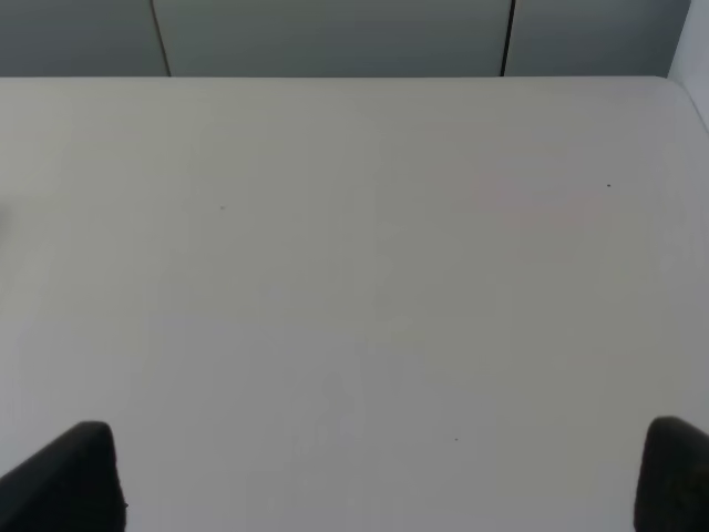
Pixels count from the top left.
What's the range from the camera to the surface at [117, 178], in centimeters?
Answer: approx. 54.6cm
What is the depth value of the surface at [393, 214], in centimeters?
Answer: approx. 51.9cm
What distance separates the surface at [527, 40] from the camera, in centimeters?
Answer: approx. 69.6cm
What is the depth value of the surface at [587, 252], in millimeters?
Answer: approx. 493mm
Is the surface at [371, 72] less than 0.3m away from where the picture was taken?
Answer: nope
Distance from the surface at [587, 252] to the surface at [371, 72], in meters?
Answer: approx. 0.345m
